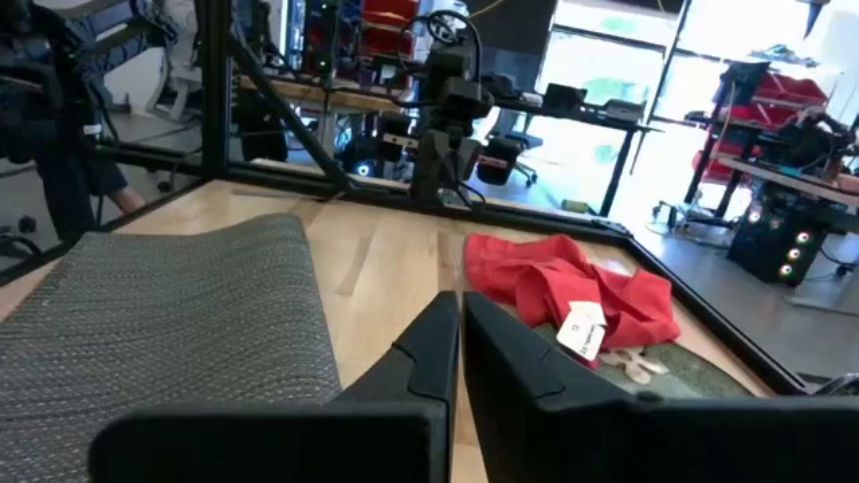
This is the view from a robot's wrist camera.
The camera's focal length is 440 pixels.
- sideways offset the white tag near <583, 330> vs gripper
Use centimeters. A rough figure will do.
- 13 cm right.
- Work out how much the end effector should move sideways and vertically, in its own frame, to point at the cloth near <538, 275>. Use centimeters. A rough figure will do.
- 11 cm right, 14 cm down.
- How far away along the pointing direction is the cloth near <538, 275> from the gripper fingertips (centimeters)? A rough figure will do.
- 33 cm.
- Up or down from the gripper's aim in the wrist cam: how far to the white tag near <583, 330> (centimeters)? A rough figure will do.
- 16 cm down.
